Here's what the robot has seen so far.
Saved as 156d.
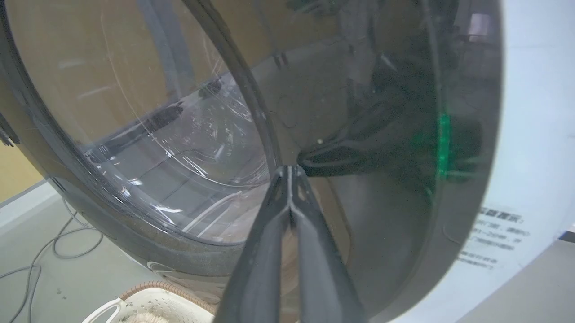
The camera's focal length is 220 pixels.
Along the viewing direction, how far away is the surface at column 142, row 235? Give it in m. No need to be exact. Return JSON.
{"answer_m": 0.29}
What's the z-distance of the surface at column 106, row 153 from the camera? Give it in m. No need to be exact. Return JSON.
{"answer_m": 0.30}
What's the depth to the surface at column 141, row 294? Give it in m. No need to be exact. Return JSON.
{"answer_m": 0.40}
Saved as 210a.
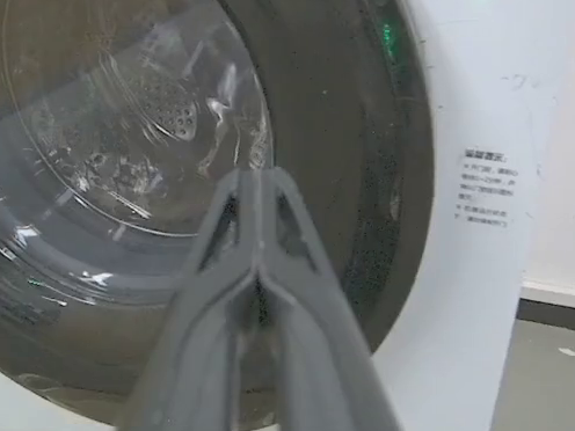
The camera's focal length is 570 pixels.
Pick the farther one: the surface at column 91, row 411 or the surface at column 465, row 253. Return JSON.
{"answer": "surface at column 91, row 411"}
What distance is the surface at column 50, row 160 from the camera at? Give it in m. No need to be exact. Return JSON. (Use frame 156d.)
{"answer_m": 0.27}
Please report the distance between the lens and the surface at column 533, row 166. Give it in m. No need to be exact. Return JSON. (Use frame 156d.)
{"answer_m": 0.09}
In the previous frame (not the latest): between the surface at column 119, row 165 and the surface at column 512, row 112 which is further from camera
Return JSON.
{"answer": "surface at column 119, row 165"}
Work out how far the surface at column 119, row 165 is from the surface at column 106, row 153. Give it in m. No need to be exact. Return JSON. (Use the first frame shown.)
{"answer_m": 0.02}
